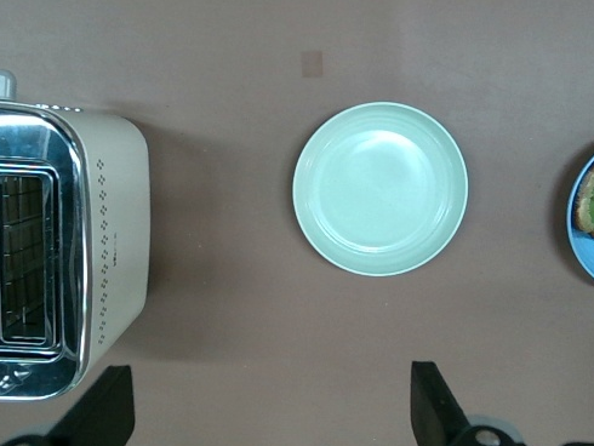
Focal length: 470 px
I'm curious how wide the mint-green plate at pixel (380,184) is. In cm, please. A rough figure will do. Return JSON.
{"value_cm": 20}
